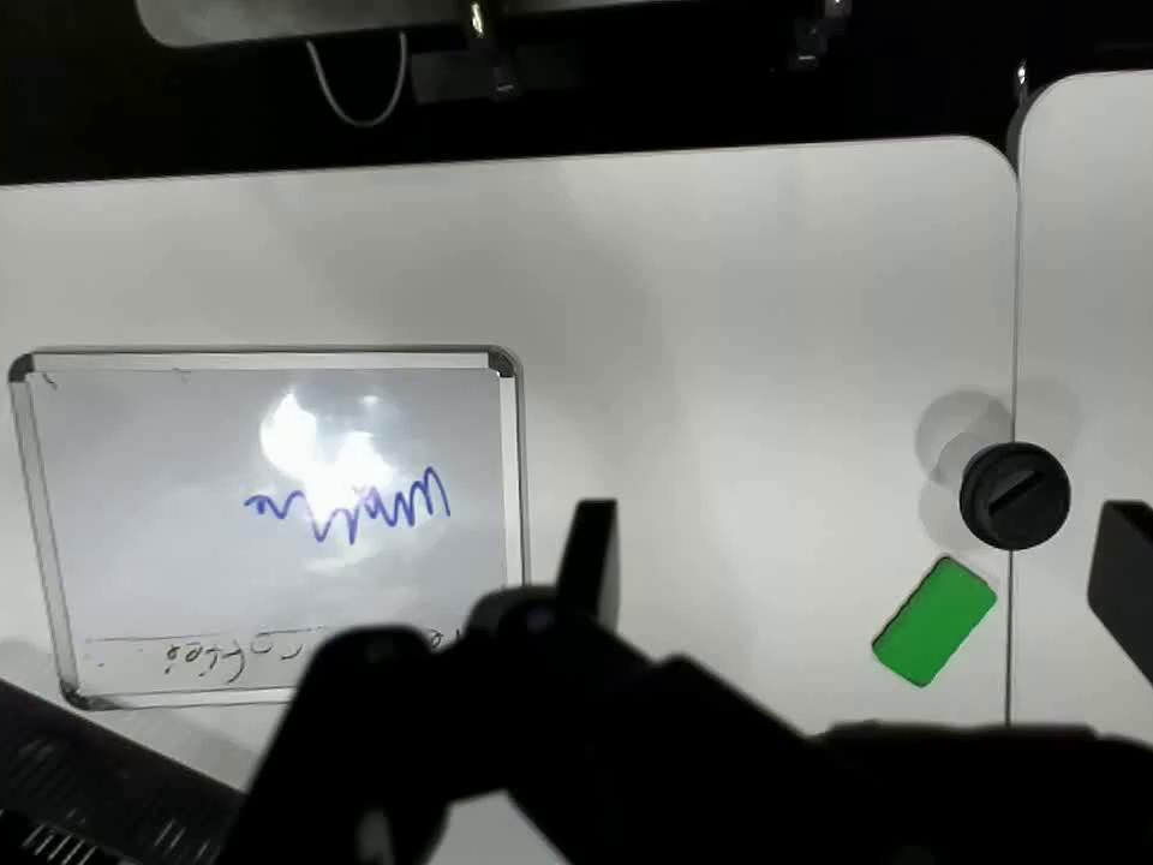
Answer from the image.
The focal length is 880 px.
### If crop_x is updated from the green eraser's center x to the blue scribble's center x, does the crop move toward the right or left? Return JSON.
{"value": "left"}

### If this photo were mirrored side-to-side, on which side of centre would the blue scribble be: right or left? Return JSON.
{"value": "right"}

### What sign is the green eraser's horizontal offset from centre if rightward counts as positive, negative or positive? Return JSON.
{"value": "positive"}

